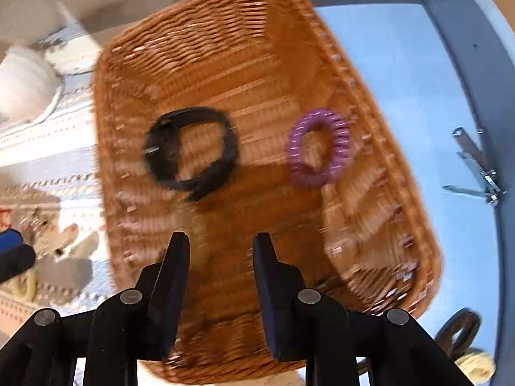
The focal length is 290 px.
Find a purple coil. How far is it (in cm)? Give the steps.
Pixel: (304, 175)
Opposite edges: (318, 108), (318, 186)
Apparent size = 186 - 108 = 78 px
Real size: about 5.3 cm
Distance from the camera = focal length * real size / apparent size = 290 * 5.3 / 78 = 19.7 cm
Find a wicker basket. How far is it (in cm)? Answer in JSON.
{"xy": [248, 49], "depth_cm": 26.1}
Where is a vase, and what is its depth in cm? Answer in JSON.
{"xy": [22, 88], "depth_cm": 28.6}
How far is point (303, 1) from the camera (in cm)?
19.7
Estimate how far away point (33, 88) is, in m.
0.300
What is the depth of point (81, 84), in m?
0.344
